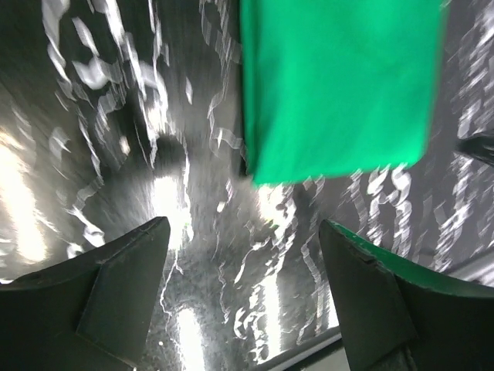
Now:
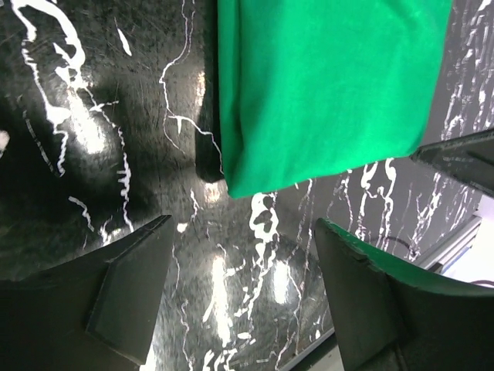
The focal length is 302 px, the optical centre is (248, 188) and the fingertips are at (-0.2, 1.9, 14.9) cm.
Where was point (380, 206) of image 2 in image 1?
[391, 213]
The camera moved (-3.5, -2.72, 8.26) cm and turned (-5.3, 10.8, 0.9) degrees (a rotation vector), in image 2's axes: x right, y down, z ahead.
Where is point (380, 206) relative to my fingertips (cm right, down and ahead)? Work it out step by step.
Same point in image 1: (391, 213)
Lens distortion: small
With the camera's turn undone = (391, 213) rotated by (5.3, -10.8, -0.9) degrees = (326, 183)
Parallax in x = 326 − 380 = -54 px
Pixels from centre = 326 − 248 = 78 px
Depth = (focal length × move right − pixels from centre × move ahead) / parallax = (302 × (-3.5) − 78 × 8.26) / (-54) = (-1057 − 644.28) / (-54) = -1701.28 / (-54) = 31.5 cm
Right of the camera = (x − centre x) × depth / focal length = (380 − 248) × 31.5 / 302 = 13.8 cm
Down from the camera = (y − centre y) × depth / focal length = (206 − 188) × 31.5 / 302 = 1.9 cm
From the fingertips = (right, down, depth) − fingertips = (13.8, 1.9, 31.5) − (-0.2, 1.9, 14.9) = (14.0, 0.0, 16.6) cm
Between the fingers? no
